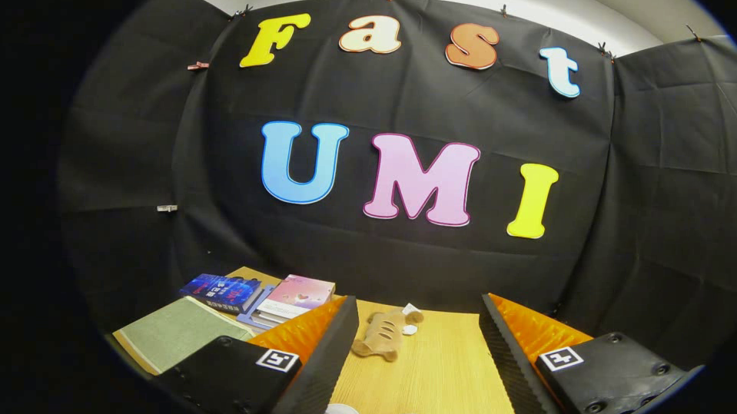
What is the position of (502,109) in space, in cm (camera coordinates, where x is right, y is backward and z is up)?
(45.7, -73.7, 40.1)

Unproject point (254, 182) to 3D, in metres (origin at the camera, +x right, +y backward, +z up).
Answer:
(-0.441, -0.895, 0.100)

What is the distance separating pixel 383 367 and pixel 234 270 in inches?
31.85

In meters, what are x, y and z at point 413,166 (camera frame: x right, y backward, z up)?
(0.141, -0.797, 0.151)

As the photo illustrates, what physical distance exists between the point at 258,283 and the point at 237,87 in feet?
2.875

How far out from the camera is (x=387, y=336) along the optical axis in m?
0.532

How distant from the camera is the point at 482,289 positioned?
809 mm

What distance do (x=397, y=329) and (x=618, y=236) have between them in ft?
2.968

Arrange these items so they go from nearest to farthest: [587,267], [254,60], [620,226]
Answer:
[620,226], [587,267], [254,60]

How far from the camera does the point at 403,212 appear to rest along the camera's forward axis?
2.694 ft

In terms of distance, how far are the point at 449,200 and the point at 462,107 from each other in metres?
0.374

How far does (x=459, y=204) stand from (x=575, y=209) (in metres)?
0.488

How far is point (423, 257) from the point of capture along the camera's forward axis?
2.716 ft

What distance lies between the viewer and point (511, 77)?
72.0 centimetres

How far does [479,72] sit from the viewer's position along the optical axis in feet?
2.418

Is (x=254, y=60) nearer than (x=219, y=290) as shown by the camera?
No

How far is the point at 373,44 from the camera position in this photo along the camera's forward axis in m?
0.783

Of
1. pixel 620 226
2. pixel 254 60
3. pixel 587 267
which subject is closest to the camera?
pixel 620 226

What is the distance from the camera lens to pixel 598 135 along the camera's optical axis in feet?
2.202

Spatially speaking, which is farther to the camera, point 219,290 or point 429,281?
point 429,281

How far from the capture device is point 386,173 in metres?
0.813

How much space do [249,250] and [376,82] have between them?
2.933 feet

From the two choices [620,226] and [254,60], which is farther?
[254,60]
